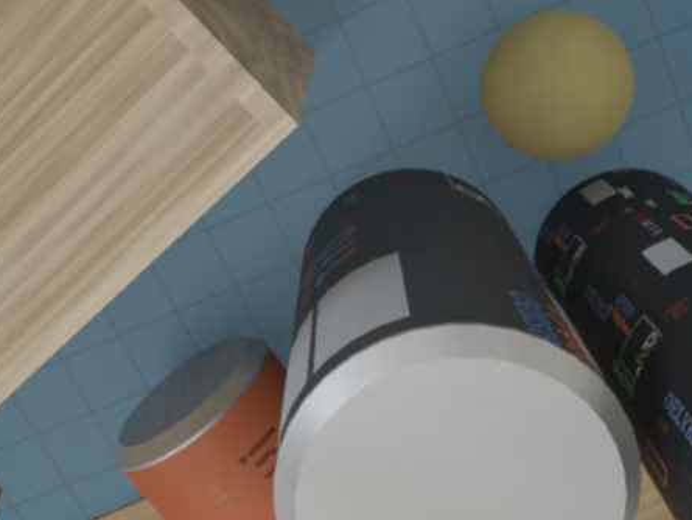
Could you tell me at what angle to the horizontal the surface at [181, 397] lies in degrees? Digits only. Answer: 90
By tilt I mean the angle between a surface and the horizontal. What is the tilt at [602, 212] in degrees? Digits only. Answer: 90
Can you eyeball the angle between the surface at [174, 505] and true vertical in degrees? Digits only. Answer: 63
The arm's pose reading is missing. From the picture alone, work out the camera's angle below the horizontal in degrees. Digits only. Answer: 71
